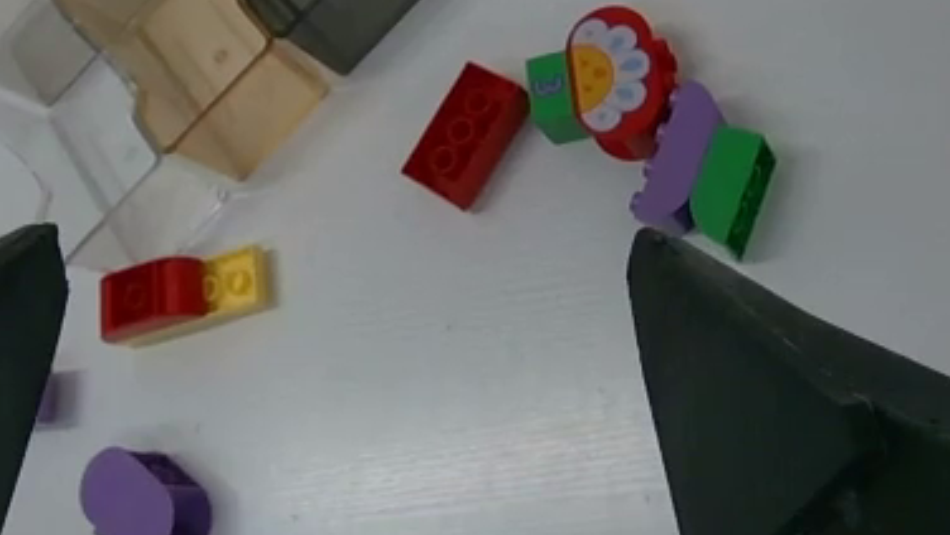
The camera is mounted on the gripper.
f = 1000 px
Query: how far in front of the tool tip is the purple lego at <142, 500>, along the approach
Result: Approximately 8.5 cm.
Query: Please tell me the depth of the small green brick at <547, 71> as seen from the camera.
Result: Approximately 44.5 cm.
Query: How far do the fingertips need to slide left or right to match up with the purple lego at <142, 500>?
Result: Left by 10.9 cm.
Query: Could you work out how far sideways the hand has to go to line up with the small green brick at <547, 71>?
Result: Right by 7.8 cm.
